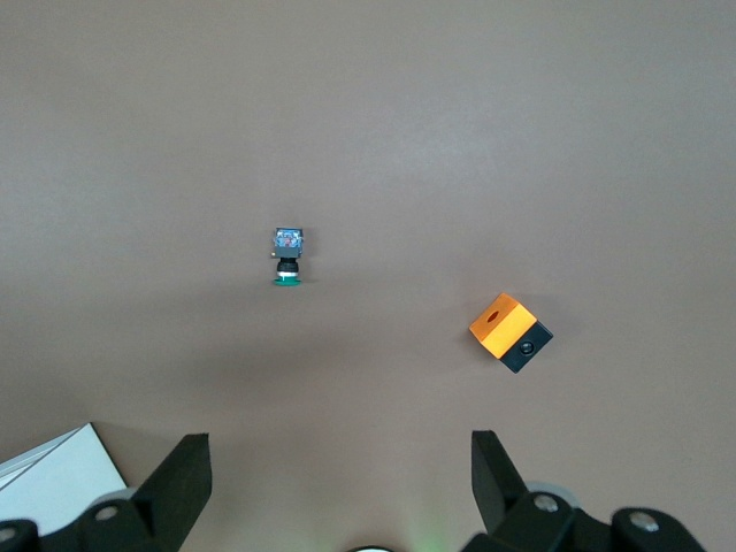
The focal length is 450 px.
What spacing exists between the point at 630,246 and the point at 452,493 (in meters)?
0.454

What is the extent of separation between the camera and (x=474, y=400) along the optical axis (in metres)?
0.663

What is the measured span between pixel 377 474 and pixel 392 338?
21.8cm

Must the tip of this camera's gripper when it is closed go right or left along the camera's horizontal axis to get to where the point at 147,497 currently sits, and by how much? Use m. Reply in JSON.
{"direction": "left", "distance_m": 0.047}

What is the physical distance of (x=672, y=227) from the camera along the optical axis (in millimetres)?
619

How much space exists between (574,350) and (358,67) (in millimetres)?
502

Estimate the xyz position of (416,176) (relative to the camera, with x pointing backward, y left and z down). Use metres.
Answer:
(-0.611, -0.064, -0.139)

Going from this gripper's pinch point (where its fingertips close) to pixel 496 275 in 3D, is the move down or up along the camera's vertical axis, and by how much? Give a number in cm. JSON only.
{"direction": "up", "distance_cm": 6.3}

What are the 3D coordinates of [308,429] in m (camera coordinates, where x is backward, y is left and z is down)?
(-0.671, 0.093, 0.229)

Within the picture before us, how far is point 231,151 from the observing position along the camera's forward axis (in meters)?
0.607

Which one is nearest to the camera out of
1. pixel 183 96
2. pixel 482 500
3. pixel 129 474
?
pixel 482 500

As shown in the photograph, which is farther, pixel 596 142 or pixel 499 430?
pixel 499 430

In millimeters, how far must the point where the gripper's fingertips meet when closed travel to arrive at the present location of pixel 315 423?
535

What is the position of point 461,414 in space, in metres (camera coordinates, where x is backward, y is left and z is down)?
(-0.666, -0.137, 0.205)

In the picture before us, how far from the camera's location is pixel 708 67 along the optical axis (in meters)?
0.585

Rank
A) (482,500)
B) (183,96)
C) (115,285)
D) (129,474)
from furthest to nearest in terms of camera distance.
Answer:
(129,474)
(115,285)
(183,96)
(482,500)

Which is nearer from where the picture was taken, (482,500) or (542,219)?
(482,500)

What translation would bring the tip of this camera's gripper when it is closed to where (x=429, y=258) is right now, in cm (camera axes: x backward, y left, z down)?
(-46.6, -9.4, -8.8)

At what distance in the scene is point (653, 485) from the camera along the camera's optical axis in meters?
0.685

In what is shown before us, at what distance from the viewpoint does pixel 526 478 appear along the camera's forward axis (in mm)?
683

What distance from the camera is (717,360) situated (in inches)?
25.60

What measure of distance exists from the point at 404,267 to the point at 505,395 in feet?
0.804

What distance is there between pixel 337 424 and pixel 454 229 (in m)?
0.338

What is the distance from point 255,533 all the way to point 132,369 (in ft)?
1.055

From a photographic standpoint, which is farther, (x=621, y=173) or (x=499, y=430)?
(x=499, y=430)

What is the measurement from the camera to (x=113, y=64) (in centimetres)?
58.9

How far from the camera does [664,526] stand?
0.092 meters
